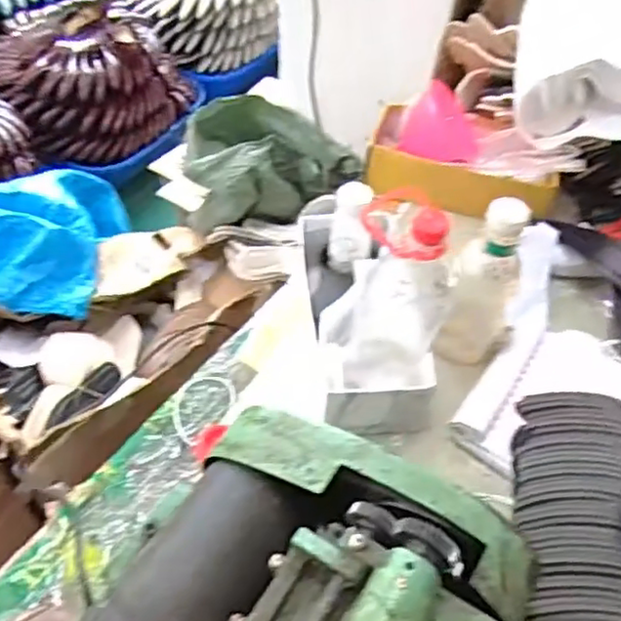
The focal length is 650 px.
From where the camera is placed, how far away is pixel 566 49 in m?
0.862

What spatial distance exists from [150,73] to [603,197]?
1302 millimetres

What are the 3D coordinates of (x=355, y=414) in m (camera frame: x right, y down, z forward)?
(0.049, 0.112, 0.701)

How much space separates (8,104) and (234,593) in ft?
5.252

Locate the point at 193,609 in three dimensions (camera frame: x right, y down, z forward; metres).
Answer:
(-0.077, 0.199, 0.431)

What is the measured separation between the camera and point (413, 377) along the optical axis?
702 millimetres

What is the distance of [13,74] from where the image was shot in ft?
5.618

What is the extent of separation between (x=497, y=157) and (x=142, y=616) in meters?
0.804

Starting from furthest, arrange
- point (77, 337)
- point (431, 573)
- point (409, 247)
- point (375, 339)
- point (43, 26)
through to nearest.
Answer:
1. point (43, 26)
2. point (77, 337)
3. point (375, 339)
4. point (409, 247)
5. point (431, 573)

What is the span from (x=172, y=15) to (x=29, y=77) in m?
0.536

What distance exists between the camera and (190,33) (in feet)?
6.734

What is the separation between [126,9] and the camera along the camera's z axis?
6.569ft

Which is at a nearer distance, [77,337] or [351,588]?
[351,588]

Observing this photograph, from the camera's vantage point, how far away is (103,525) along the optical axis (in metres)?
0.666

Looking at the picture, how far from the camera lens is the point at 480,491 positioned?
0.721 meters

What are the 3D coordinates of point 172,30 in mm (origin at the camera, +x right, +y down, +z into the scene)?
(-429, -869, 2020)

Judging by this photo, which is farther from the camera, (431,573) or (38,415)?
(38,415)

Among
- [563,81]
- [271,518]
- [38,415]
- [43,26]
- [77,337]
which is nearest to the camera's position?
[271,518]

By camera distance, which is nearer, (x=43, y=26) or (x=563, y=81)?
(x=563, y=81)

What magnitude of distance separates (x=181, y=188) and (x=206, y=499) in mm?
1079

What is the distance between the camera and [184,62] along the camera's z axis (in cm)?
210.3

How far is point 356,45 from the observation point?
1081mm

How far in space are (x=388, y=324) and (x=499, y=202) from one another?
0.170m
